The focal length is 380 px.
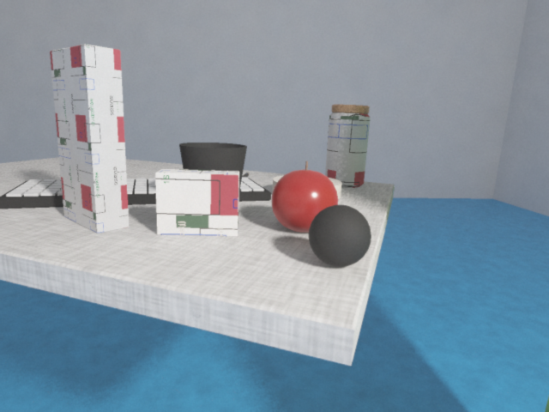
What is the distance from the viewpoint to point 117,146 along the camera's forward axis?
39.7 cm

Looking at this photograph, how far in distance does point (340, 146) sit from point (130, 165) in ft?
1.63

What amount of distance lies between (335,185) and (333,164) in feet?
0.41

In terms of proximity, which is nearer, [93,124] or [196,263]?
[196,263]

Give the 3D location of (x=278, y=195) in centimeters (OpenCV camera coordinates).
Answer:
(0.4, -1.2, 41.3)

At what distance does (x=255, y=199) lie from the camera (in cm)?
57.7

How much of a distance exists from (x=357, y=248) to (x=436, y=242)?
7.990 ft

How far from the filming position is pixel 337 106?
698 millimetres

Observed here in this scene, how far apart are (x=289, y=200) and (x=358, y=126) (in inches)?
13.73

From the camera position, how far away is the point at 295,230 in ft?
1.39

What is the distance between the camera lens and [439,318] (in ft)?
5.07

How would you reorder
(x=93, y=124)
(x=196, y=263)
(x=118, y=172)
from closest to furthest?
(x=196, y=263), (x=93, y=124), (x=118, y=172)

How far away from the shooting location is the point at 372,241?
412mm

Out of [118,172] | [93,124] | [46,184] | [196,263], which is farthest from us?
[46,184]

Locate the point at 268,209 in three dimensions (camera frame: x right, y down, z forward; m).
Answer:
(-0.009, 0.005, 0.530)

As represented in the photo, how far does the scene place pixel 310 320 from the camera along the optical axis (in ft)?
0.82

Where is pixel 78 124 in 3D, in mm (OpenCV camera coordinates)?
(-200, -83, 390)

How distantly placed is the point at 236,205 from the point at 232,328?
0.508ft

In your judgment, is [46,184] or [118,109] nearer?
[118,109]

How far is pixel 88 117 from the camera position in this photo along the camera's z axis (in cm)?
37.2

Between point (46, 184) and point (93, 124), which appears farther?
point (46, 184)

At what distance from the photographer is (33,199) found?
48.4 cm

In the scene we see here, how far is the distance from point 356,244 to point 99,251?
0.23 m
